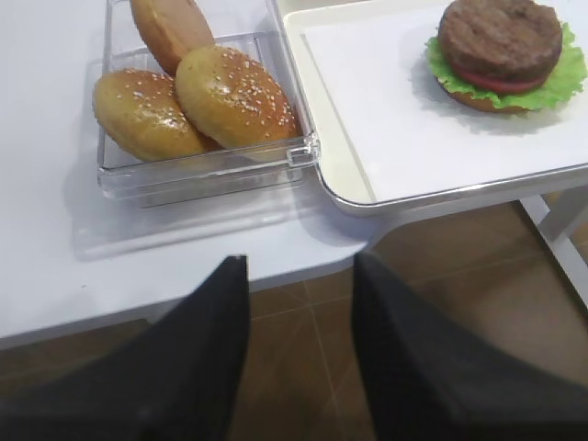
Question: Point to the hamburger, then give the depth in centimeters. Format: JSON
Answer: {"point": [501, 54], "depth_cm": 33.3}

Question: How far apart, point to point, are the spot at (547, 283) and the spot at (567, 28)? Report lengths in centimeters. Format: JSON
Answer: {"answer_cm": 89.0}

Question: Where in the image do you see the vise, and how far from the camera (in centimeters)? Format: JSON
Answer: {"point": null, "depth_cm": null}

